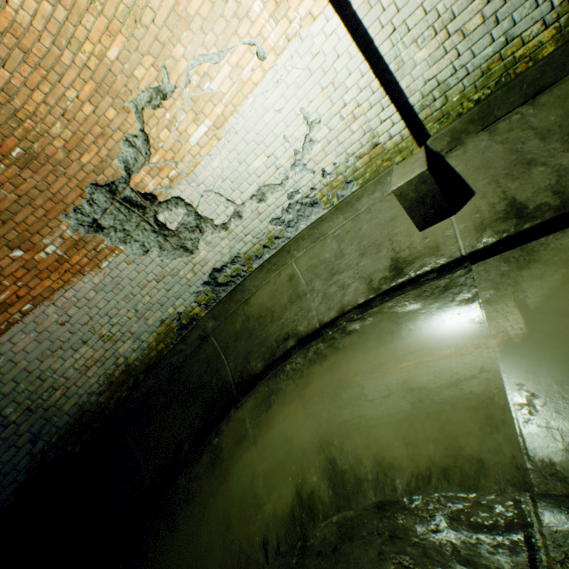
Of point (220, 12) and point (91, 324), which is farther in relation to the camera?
point (91, 324)

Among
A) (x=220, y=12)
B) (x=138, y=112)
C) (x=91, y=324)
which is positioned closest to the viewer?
(x=220, y=12)

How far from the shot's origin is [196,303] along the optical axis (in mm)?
4434

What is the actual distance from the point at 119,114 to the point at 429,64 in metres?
3.47

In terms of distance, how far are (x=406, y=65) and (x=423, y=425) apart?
318cm

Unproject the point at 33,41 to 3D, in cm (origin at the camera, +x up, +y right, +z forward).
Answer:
(243, -251, 284)

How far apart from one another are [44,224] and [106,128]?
147 centimetres

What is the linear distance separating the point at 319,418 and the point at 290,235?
8.52 feet

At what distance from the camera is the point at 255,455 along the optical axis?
2.41 m

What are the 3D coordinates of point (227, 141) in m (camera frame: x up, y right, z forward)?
(1.81, -0.73, 3.60)

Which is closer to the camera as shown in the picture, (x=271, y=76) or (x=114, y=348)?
(x=271, y=76)

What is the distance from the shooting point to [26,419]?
11.4 feet

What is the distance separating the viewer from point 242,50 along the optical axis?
10.00 ft

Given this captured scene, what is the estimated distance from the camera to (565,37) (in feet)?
7.75

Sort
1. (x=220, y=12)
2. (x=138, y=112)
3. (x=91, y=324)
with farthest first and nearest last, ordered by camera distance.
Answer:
(x=91, y=324) → (x=138, y=112) → (x=220, y=12)

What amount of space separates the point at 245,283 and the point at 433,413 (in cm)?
316

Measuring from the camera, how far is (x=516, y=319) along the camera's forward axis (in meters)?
1.70

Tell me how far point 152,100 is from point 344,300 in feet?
10.7

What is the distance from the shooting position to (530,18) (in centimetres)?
236

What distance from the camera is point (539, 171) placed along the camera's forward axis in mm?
2258

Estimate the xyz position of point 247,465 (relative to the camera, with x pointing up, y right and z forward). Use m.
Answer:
(-1.52, -0.31, 2.39)

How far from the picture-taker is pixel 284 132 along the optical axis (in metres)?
3.43

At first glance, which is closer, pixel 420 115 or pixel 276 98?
pixel 420 115
